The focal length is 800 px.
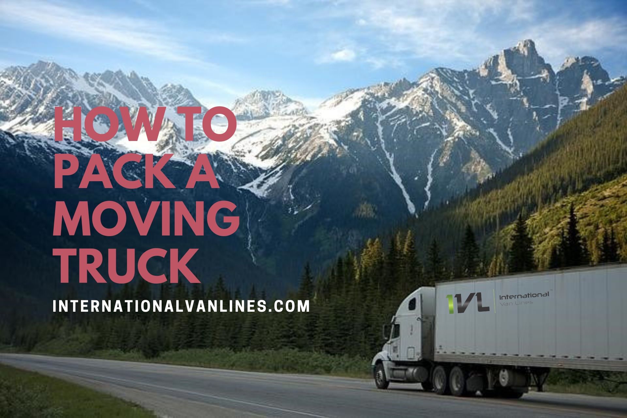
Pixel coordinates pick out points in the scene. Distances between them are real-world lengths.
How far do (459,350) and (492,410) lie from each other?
745cm

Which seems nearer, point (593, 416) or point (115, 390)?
point (593, 416)

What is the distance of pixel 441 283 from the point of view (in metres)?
34.2

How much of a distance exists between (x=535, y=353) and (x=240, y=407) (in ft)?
34.6

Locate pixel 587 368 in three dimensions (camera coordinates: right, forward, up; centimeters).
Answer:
(886, 2575, -516)

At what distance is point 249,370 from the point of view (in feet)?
199

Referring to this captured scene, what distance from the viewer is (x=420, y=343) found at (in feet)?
116

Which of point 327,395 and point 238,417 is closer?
point 238,417

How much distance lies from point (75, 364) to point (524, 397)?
48.4 m

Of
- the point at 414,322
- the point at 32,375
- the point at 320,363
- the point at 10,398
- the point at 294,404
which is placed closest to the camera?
the point at 10,398

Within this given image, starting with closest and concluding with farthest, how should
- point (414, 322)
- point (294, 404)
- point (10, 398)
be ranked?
point (10, 398) → point (294, 404) → point (414, 322)

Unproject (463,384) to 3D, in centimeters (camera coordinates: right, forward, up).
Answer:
(599, 3175, -700)

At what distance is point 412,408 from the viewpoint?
84.0ft

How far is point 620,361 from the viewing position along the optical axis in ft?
79.9

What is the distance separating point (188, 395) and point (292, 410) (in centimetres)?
858

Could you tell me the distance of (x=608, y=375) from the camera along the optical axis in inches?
1246

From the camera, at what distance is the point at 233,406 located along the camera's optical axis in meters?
26.6

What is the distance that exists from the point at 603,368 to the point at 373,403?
7.59 m

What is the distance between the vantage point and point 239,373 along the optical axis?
54.1m

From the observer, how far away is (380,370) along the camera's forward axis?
3809cm

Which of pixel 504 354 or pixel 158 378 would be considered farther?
pixel 158 378

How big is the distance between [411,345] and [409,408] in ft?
35.1

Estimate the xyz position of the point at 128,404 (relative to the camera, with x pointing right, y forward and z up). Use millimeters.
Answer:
(-6453, 27766, -6795)
